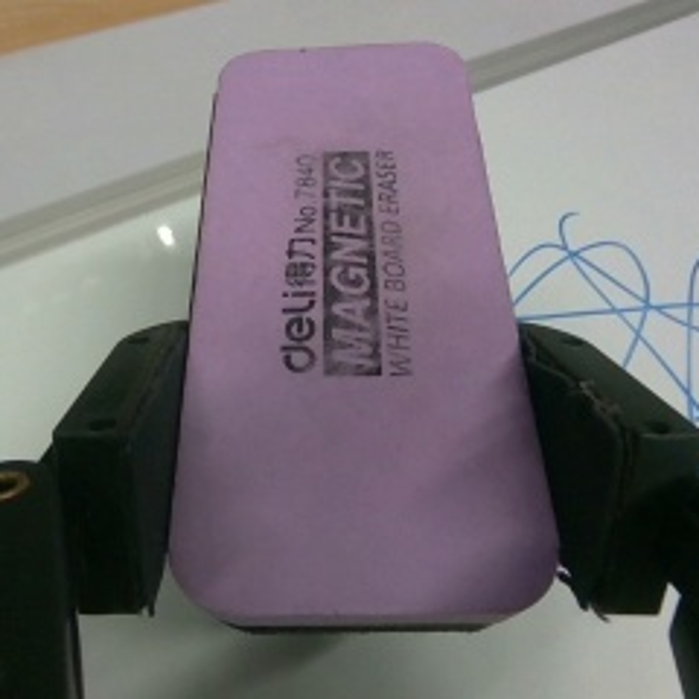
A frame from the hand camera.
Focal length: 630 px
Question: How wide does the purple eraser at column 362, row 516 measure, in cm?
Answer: ~4.6 cm.

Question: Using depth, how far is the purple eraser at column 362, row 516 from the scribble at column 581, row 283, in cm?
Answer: ~14.3 cm.

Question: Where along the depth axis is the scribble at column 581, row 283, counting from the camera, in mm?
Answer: ~190 mm.

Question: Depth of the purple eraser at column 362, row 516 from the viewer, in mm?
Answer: ~78 mm.

